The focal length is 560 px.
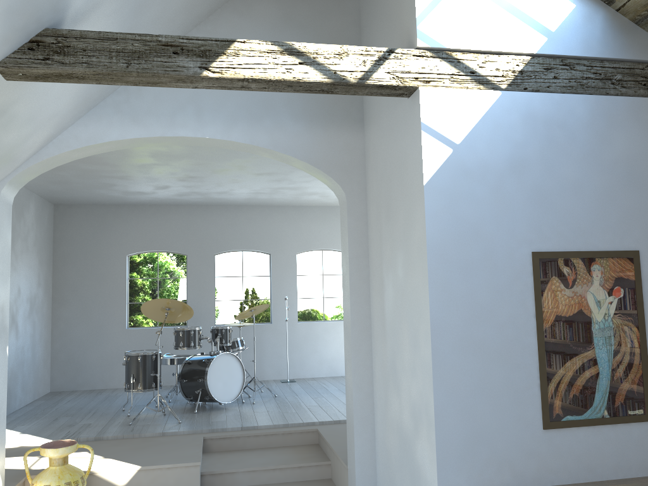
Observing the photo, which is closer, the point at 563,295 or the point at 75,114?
the point at 563,295

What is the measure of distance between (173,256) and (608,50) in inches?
289

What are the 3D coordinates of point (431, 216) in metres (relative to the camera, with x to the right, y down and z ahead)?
(0.63, -0.15, 3.30)

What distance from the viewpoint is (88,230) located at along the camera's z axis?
9.05m

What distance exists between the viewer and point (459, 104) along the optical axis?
134 inches

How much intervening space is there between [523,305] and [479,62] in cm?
152

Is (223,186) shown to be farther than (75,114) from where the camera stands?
Yes

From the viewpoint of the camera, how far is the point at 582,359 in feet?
11.1

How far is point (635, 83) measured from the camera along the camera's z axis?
3.68 meters

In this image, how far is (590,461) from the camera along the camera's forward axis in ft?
10.9

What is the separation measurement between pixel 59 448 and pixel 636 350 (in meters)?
4.13

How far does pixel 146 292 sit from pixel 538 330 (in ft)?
23.7

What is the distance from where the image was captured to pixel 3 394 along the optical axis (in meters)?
4.10

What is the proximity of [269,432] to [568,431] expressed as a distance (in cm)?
332

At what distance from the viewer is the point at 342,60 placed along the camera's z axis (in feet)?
10.9

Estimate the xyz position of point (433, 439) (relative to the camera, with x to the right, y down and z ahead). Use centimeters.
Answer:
(63, 112, 320)

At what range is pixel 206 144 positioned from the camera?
4571 mm

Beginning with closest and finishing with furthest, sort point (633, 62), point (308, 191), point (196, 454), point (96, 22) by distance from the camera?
point (96, 22) < point (633, 62) < point (196, 454) < point (308, 191)

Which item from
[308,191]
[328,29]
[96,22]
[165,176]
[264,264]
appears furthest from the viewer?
[264,264]

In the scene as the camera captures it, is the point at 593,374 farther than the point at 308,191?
No

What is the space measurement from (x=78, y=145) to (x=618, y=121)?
12.4 ft

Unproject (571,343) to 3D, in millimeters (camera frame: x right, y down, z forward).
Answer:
(1490, 608, 3383)

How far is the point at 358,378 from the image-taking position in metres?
4.41
